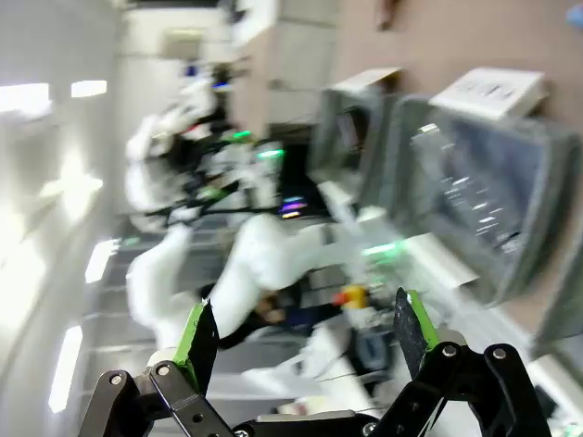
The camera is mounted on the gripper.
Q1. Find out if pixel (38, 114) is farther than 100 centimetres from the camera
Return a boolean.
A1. True

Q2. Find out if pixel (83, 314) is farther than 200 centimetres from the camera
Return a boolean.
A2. True

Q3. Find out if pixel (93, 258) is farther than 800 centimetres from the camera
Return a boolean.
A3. False

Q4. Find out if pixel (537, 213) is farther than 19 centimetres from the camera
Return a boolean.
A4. True

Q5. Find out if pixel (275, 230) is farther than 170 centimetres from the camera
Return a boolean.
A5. False

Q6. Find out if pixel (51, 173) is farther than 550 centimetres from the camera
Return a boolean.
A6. False

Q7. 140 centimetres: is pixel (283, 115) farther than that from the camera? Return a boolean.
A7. True

